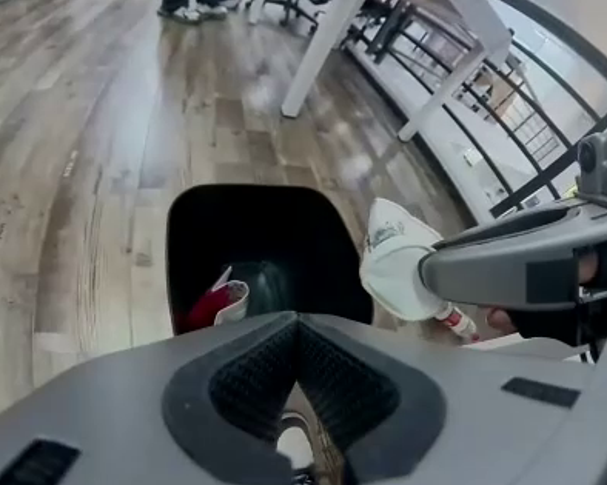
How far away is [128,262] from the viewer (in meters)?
0.409

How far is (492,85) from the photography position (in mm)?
2528

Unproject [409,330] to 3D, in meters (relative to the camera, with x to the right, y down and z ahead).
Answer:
(0.293, 0.252, 0.624)

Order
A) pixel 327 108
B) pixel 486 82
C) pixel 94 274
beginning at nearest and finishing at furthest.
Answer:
pixel 94 274
pixel 327 108
pixel 486 82

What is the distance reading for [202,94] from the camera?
676 mm

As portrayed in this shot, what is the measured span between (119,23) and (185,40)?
1.314ft

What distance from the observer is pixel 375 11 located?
1379 millimetres

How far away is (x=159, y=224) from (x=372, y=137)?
0.963 metres

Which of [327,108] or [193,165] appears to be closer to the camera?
[193,165]

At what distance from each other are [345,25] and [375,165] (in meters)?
1.384

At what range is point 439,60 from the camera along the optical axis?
1030 millimetres

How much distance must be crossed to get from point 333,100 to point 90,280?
1188mm

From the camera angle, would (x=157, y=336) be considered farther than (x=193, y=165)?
No

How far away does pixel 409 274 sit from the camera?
135 millimetres

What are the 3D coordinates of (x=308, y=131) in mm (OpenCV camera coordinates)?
(23, -421, 821)

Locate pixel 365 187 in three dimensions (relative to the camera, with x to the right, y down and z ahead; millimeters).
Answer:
(229, -198, 817)

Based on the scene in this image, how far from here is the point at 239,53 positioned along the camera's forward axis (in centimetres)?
89.5

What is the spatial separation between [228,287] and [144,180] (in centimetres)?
36.7

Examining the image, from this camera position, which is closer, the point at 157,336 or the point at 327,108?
the point at 157,336

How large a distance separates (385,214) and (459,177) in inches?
48.16

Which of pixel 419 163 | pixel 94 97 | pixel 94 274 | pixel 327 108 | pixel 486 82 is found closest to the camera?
pixel 94 274

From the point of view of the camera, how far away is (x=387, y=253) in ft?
0.445

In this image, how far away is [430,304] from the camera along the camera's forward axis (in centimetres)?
13.5
